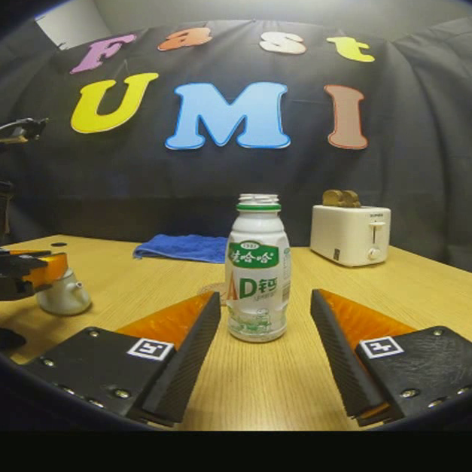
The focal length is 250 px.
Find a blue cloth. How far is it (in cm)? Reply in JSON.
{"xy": [193, 247], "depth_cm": 56.9}
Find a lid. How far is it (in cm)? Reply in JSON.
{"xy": [254, 202], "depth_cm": 20.7}
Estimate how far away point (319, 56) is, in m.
0.645
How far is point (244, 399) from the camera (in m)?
0.132
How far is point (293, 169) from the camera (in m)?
0.669
